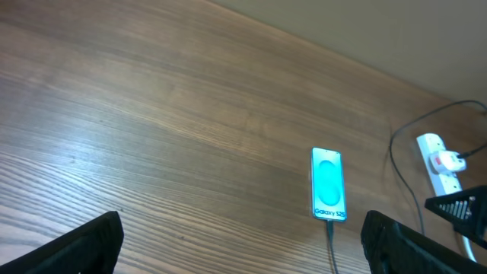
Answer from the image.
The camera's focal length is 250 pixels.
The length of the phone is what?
Maybe 144 mm.
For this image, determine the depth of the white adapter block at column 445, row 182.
562 mm from the camera.
